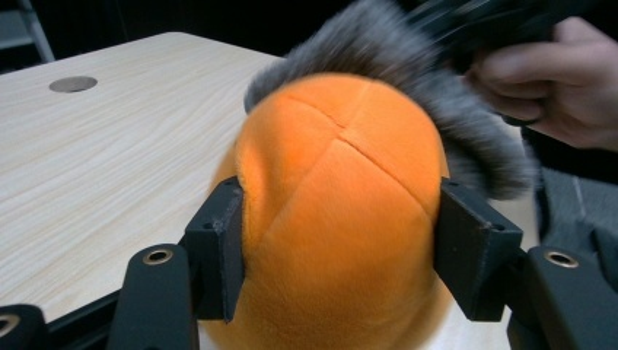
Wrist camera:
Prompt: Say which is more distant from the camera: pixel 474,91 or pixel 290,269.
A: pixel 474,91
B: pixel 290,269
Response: A

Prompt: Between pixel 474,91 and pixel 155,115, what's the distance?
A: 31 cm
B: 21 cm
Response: A

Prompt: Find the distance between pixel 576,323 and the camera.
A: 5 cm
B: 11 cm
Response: A

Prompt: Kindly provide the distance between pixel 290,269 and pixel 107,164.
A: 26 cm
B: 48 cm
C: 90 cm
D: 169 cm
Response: A

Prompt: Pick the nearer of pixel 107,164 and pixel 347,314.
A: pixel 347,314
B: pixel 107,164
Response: A

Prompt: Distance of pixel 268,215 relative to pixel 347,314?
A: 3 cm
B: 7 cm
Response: A

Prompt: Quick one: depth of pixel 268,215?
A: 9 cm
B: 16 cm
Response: A

